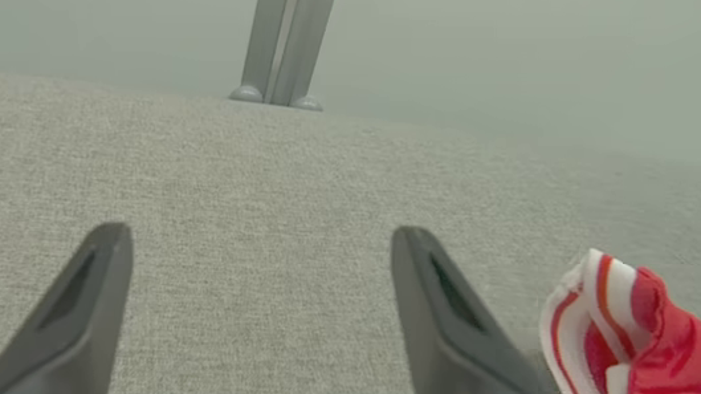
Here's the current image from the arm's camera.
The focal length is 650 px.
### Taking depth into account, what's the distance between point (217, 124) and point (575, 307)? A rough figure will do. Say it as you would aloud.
twenty-two centimetres

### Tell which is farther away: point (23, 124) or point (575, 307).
point (23, 124)

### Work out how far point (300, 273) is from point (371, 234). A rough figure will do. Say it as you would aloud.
five centimetres

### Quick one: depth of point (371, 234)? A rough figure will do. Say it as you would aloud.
thirty-one centimetres

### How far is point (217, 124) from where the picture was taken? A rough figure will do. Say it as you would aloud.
thirty-seven centimetres

